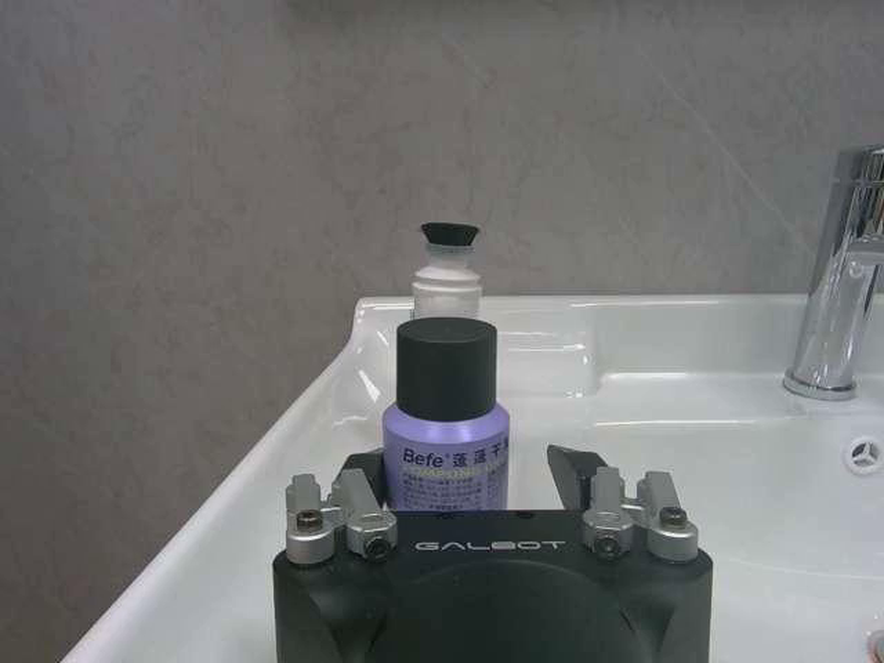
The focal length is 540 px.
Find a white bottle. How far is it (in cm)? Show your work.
Pixel: (448, 285)
Endpoints: (415, 270), (471, 269)
Apparent span = sqrt((471 - 415)^2 + (270 - 269)^2) = 56 px
Real span: about 3.1 cm
Distance = focal length * real span / apparent span = 540 * 3.1 / 56 = 29.9 cm
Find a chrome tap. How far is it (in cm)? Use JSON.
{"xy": [843, 276], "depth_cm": 40.1}
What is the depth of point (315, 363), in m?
0.543
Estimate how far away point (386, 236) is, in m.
0.503
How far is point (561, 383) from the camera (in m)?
0.450
